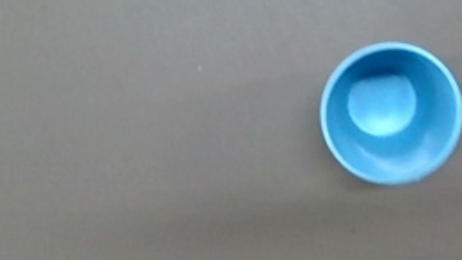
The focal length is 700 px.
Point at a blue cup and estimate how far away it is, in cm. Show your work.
Position in the image: (390, 102)
Opposite edges: (342, 163), (441, 64)
Apparent span = √((441 − 342)² + (163 − 64)²) = 140 px
Real span ≈ 9.0 cm
Depth = focal length × real span / apparent span = 700 × 9.0 / 140 = 45.0 cm
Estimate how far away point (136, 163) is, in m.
0.51
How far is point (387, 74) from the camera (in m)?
0.48
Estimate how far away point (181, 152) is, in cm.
50.5
